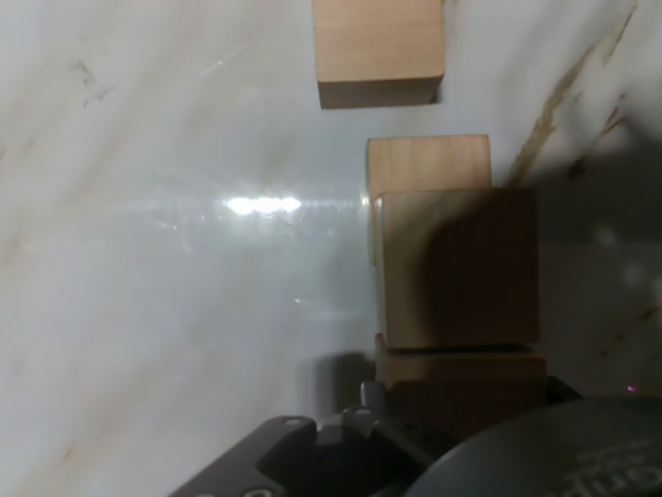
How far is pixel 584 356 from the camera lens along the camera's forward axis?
0.292 meters

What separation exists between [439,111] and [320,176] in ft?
0.208

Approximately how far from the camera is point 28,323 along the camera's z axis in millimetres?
294

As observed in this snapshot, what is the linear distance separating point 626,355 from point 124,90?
26.5 centimetres

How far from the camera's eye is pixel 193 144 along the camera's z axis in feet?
0.958

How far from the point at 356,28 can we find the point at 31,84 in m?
0.156

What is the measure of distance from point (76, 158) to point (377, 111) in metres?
0.140

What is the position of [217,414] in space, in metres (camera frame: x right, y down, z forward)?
(-0.053, 0.078, 0.293)

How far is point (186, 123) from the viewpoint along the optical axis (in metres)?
0.292

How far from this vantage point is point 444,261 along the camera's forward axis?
198mm

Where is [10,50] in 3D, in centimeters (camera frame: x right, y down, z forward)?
(-14.6, -9.0, 29.2)

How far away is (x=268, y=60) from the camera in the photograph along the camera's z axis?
291 millimetres

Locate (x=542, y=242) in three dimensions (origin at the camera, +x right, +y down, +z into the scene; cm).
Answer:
(10.0, -0.3, 29.1)

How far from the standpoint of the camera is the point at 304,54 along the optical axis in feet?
0.955

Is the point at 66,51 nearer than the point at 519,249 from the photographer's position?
No

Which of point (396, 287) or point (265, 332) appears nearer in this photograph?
point (396, 287)

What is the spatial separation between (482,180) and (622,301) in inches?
4.23

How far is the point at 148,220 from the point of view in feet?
0.960

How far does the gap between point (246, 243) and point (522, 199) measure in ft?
0.458

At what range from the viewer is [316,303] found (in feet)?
0.960

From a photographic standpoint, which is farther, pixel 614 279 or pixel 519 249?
pixel 614 279
